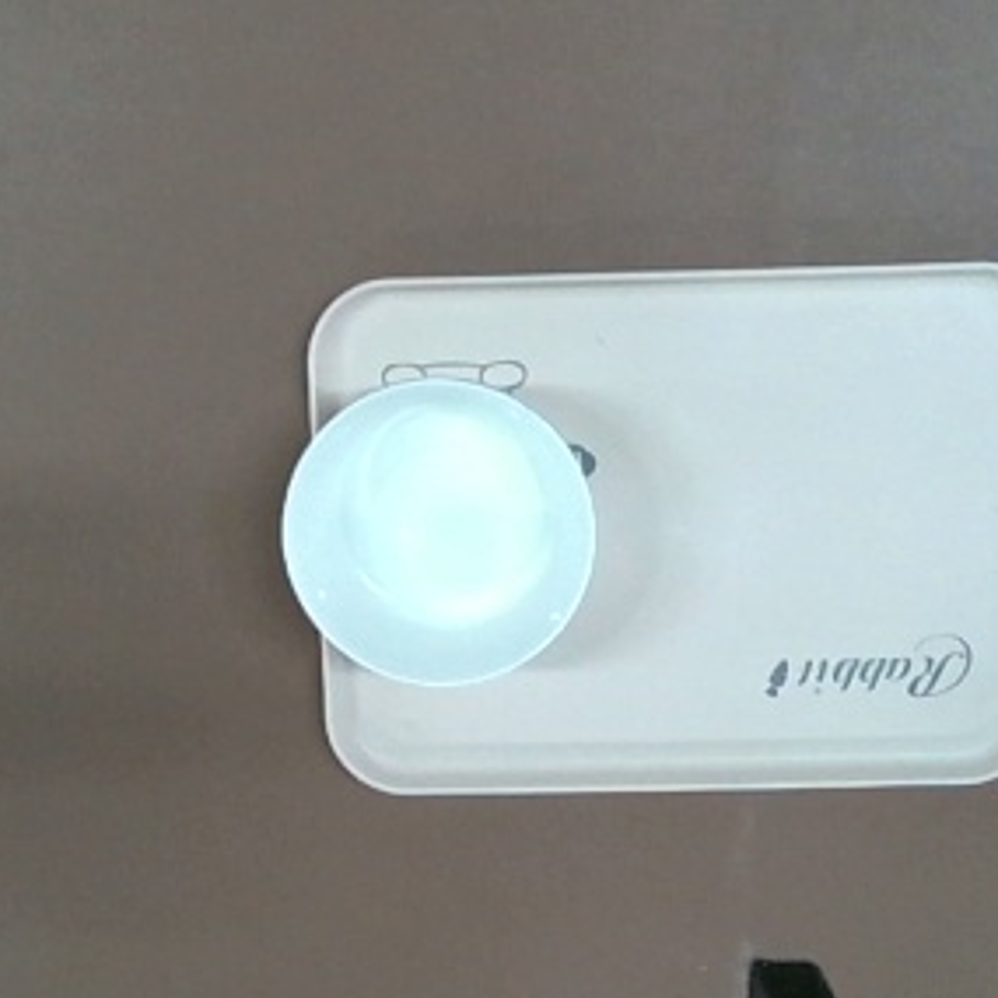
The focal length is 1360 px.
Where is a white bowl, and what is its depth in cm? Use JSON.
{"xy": [439, 530], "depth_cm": 55.5}
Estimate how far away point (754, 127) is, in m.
0.54
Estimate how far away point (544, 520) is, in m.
0.54
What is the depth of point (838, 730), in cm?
57.9
